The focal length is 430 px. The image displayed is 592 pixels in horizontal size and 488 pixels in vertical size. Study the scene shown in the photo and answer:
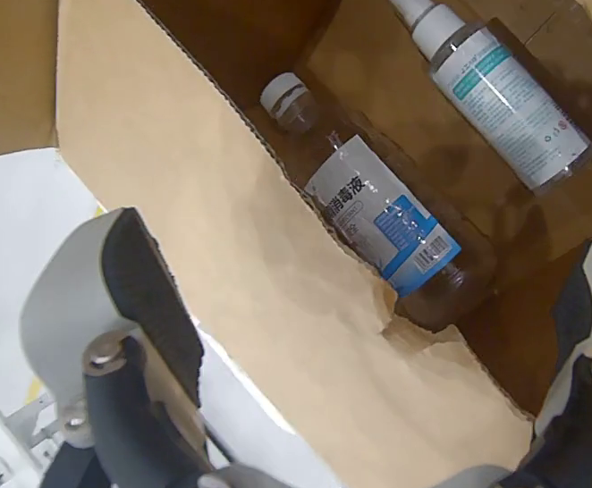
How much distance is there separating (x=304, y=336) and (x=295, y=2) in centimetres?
19.5

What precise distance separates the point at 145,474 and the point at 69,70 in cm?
17.6

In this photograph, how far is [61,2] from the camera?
6.71 inches

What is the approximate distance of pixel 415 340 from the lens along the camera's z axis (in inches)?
5.33

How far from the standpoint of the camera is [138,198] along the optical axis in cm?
19.7

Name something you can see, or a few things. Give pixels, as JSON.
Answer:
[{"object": "spray bottle", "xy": [498, 103]}]

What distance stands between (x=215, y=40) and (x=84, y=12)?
85 millimetres

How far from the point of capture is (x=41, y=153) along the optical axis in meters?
1.910

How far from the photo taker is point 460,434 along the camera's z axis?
141 millimetres

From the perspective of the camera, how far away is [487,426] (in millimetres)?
133

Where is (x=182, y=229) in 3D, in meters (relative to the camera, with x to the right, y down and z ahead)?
(-0.046, -0.006, 0.186)

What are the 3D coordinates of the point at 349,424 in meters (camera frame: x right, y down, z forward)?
(0.021, 0.073, 0.173)

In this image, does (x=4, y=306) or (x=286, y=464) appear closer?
(x=286, y=464)

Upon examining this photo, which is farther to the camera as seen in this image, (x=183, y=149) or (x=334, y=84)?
(x=334, y=84)

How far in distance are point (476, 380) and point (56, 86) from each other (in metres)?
0.211

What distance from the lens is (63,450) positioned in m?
0.088

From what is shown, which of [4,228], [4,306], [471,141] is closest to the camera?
[471,141]

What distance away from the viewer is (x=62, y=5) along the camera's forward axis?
172mm
